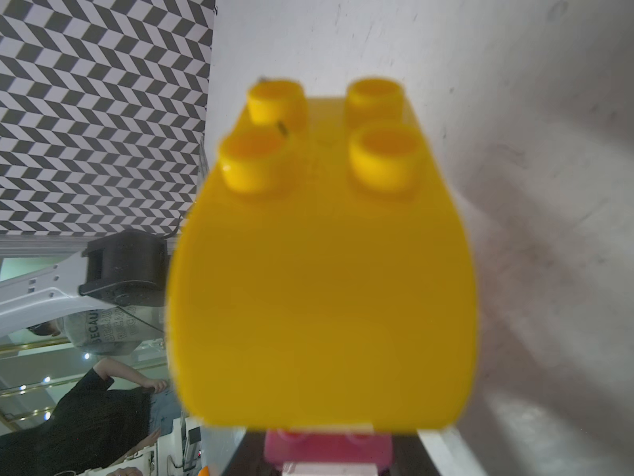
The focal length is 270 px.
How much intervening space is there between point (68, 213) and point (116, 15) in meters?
0.415

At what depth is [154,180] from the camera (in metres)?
0.601

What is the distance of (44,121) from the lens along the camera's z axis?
45.9 centimetres

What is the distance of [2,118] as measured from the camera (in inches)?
17.16

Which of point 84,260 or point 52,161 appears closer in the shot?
point 84,260

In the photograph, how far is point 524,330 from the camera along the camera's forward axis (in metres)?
0.070

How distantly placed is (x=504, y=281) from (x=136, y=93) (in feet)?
1.976

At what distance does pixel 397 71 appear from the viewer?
0.105m

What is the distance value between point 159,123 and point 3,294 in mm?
350

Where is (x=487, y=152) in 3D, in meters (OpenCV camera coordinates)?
(0.049, -0.022, 0.078)

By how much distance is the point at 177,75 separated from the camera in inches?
18.63

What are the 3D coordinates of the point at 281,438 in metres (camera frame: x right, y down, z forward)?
(-0.009, 0.047, 0.065)

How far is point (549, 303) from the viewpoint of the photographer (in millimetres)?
66

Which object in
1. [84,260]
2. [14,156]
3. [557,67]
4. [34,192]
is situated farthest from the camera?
[34,192]

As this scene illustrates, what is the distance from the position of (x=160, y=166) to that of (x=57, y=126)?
0.554 ft

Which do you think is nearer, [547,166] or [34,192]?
[547,166]

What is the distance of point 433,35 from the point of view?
0.093 meters
